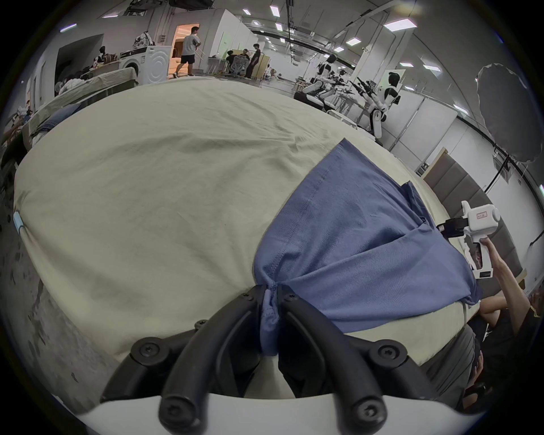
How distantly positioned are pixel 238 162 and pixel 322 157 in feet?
0.529

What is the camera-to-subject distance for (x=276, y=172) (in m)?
0.187

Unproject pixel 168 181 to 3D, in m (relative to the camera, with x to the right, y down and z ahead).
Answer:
(-0.095, -0.033, 0.126)

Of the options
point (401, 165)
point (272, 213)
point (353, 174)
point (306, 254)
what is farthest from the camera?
point (401, 165)

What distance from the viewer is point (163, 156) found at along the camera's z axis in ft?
0.470

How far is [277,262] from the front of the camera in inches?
4.31

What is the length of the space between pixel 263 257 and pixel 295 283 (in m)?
0.028

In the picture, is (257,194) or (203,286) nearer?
(203,286)

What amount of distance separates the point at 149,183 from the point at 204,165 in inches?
2.36

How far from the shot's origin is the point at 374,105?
5.801 feet

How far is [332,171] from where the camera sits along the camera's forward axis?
23.1 cm

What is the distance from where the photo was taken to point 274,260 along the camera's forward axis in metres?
0.109

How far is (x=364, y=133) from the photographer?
2.044 metres

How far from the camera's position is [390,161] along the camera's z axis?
0.599 m

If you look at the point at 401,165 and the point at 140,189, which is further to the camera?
the point at 401,165

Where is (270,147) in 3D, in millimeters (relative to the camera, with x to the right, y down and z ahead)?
(-3, -101, 218)

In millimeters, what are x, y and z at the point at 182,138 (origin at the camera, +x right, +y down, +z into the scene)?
(-118, -104, 172)

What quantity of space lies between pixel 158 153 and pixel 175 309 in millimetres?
162

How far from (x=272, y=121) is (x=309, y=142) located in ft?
0.329

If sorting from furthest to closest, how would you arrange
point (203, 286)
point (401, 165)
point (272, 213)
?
1. point (401, 165)
2. point (272, 213)
3. point (203, 286)

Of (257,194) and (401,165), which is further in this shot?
(401,165)

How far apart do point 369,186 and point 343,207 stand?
112 millimetres

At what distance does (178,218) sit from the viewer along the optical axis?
0.110m
